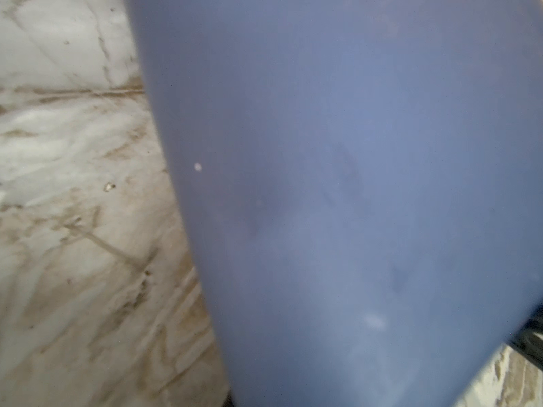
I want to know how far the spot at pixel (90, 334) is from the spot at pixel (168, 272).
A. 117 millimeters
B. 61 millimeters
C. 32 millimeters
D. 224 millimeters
C.
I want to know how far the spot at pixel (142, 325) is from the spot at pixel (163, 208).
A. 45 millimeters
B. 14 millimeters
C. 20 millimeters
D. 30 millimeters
A.
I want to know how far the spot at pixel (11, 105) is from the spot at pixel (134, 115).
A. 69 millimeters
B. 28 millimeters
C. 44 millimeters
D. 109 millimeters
C.
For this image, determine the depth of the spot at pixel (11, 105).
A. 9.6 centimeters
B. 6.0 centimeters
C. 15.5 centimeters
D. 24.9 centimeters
A.
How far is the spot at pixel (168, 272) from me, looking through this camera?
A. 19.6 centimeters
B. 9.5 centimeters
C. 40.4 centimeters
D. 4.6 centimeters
B.
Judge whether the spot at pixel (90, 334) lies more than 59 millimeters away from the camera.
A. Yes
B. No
A.
